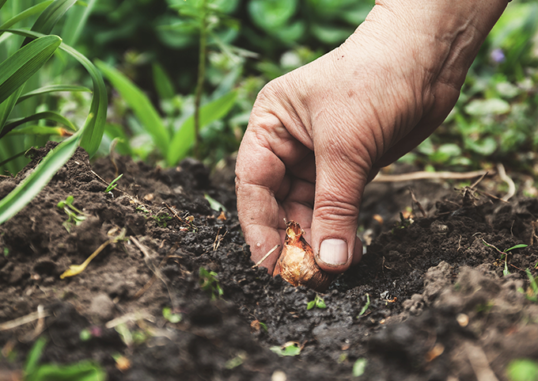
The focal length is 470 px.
### How wide do my fingers need to spread to hold the dry stalk at (429, 175)? No need to be exact.
Around 5 millimeters

### distance the dry stalk at (429, 175) and the green grass blade at (97, 97)
No need to be exact.
Around 237 millimeters

### From the camera's point of view, which is nearer: the green grass blade at (97, 97) or the dry stalk at (429, 175)?
The green grass blade

